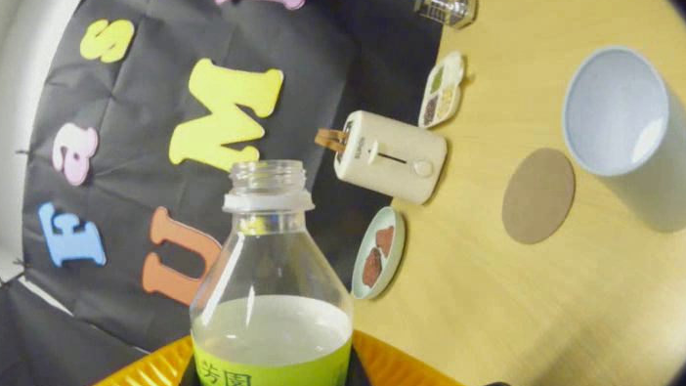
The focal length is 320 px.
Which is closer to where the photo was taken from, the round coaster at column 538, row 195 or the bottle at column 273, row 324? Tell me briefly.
The bottle is in front.
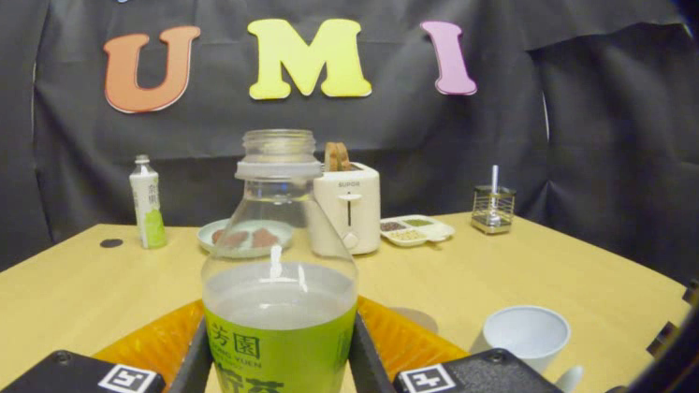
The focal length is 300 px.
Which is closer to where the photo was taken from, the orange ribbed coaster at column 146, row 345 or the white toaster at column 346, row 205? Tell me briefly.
The orange ribbed coaster is in front.
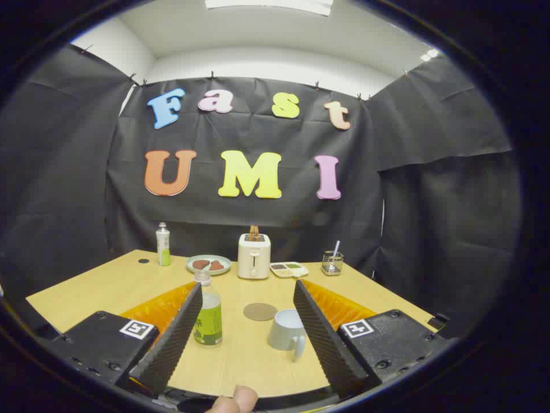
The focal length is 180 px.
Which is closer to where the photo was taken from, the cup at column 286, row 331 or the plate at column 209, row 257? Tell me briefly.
The cup is in front.
